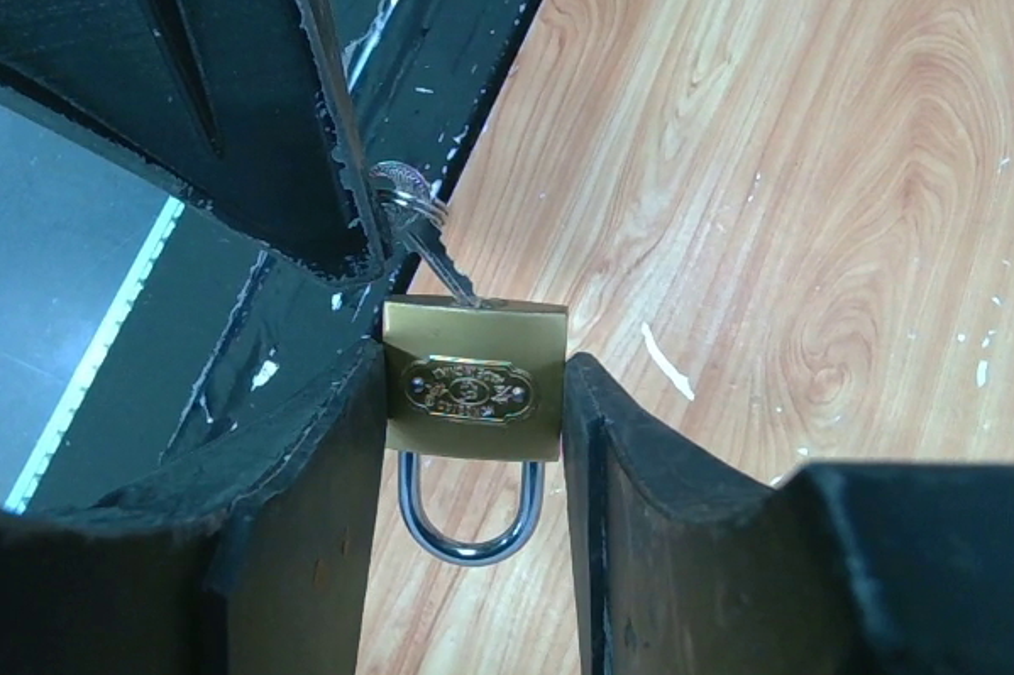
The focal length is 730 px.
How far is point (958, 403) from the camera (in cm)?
24.7
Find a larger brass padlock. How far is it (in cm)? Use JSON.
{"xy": [473, 357], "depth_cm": 13.9}
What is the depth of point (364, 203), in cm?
13.3
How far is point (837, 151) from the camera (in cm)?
28.2
